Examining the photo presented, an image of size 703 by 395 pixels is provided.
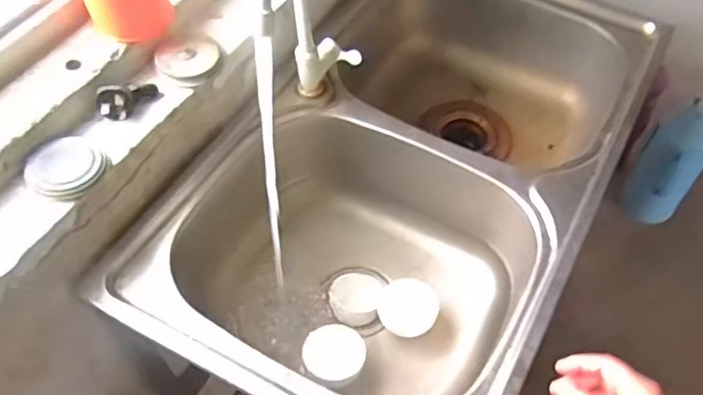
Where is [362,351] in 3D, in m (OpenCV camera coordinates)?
(0.016, 0.198, 0.755)

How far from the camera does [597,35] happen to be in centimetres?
93.8

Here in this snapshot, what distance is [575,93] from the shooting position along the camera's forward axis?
1014 mm

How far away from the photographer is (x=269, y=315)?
79.8 centimetres

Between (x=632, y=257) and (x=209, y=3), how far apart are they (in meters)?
1.35

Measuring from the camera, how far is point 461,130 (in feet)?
3.51

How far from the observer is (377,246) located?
88.6 centimetres

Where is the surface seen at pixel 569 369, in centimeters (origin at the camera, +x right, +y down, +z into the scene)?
(19.1, 15.0, 50.0)

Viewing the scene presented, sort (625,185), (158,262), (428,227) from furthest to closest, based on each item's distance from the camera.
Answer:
(625,185)
(428,227)
(158,262)

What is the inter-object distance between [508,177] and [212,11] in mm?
443

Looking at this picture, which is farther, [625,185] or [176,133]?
[625,185]

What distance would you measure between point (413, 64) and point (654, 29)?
40.5cm

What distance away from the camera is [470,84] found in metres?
1.11

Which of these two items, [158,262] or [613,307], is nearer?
[158,262]

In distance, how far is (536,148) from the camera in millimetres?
1027

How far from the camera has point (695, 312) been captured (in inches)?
62.34

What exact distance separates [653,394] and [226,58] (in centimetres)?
61.8

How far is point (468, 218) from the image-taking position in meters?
0.87

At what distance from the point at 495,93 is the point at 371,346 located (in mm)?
544

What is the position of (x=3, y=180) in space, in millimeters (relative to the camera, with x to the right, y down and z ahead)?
(-358, -15, 654)

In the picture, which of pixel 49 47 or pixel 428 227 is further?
pixel 428 227

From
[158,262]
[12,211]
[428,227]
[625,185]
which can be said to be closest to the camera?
[12,211]

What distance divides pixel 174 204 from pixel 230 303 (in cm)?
15.1
